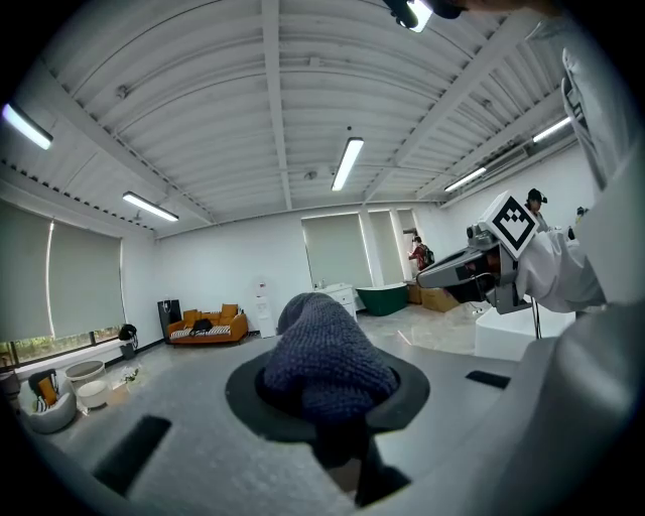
Where along the depth axis is point [409, 247], counting from the camera? I need it in feet. Number only.
Answer: 13.0
Which one is farther, camera-wise: point [239, 334] or point [287, 288]?
Answer: point [287, 288]
What's the distance to point [420, 175] from the camera position? I need it in feet. Number only.
Answer: 9.4
Is it more than 7.6 feet from the camera to point [356, 250]? (Y/N)
Answer: Y
How far is it from point [301, 222] over to point [188, 288]? I need it in feet. Number only.
Answer: 10.4
In this picture, how far from the camera is point [301, 222]? I need it in feet. Number only.
Answer: 11.8
Next, the distance between point [287, 288] and point [239, 334]. I need it in feet. Number only.
Answer: 4.5
